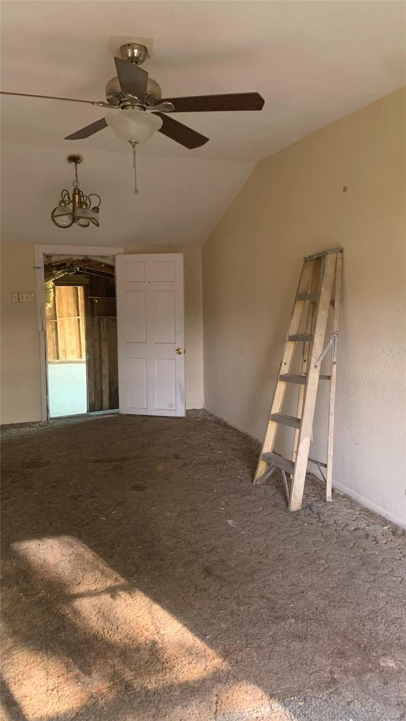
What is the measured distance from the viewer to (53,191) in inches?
168

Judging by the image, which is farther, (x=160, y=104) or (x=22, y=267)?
(x=22, y=267)

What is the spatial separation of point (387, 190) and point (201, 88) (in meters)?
1.27

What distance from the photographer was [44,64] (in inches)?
91.0

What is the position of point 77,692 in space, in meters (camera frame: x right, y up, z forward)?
(-0.44, -1.18, 1.55)

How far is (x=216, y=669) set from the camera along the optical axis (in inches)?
64.5

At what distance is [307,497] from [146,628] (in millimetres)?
1603

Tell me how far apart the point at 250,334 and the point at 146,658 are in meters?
3.16

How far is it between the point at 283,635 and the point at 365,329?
6.08 feet

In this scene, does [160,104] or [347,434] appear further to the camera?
[347,434]

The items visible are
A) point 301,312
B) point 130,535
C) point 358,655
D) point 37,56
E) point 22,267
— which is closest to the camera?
point 358,655

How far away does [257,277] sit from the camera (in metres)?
4.26

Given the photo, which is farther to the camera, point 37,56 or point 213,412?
point 213,412

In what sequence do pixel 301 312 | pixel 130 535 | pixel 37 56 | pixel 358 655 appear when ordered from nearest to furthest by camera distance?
pixel 358 655
pixel 37 56
pixel 130 535
pixel 301 312

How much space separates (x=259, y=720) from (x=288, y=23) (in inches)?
109

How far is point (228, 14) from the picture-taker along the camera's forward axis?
1.91m

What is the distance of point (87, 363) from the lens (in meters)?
7.61

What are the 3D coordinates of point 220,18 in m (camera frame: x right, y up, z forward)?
(0.08, 1.51, 1.94)

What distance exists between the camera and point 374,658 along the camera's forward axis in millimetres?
1684

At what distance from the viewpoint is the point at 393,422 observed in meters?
2.69

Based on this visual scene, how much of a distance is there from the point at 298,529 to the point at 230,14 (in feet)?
8.81

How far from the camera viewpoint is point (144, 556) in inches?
94.7

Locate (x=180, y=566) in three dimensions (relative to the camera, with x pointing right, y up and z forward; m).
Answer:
(-0.12, -1.09, 2.31)
